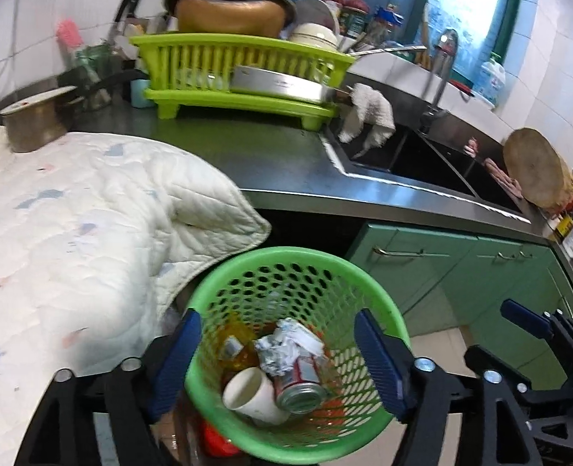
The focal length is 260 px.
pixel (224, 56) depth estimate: 36.4 centimetres.
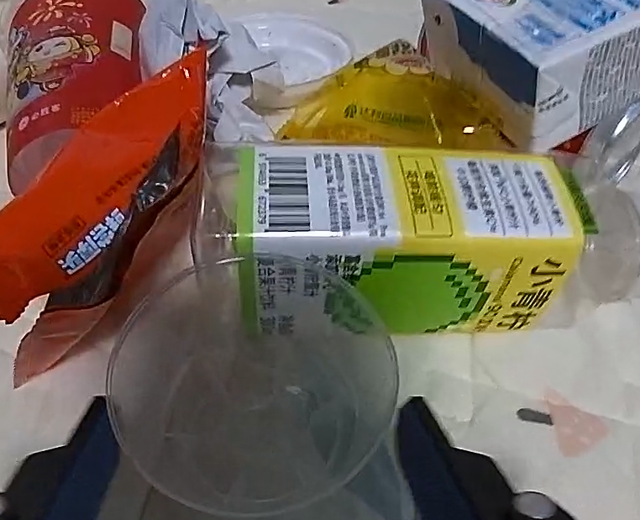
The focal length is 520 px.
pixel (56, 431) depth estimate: 14.3 centimetres.
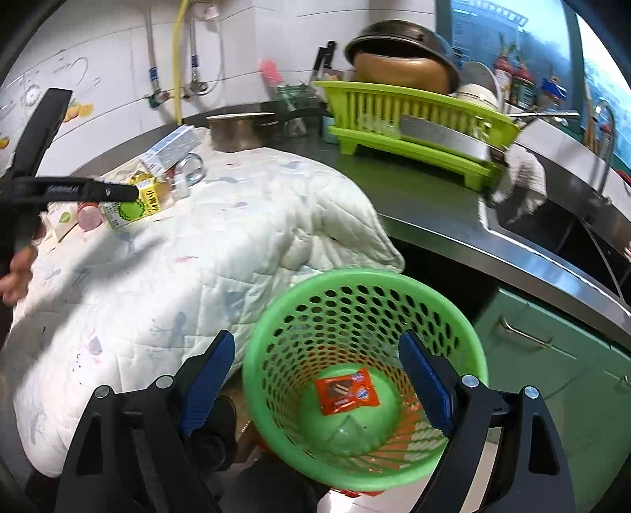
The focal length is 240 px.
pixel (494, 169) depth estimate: 33.7 centimetres.
